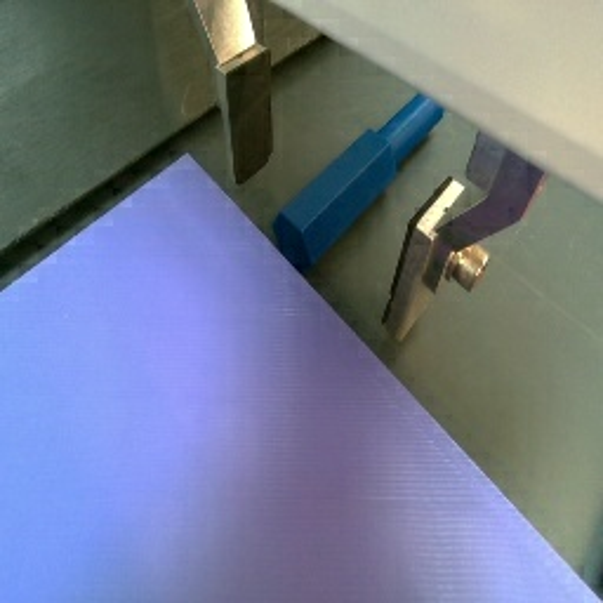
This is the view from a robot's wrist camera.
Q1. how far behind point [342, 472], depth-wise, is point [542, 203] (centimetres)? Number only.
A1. 10.3

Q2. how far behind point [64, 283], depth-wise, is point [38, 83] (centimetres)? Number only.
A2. 7.0

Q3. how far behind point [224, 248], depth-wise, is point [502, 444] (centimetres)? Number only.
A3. 3.3

